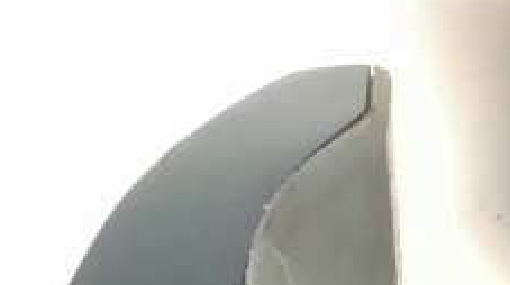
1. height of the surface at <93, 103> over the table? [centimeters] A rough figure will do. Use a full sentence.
Measured up from the table, the surface at <93, 103> is at 0 centimetres.
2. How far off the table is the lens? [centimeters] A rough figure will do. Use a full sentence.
The camera is 20 centimetres above the table.
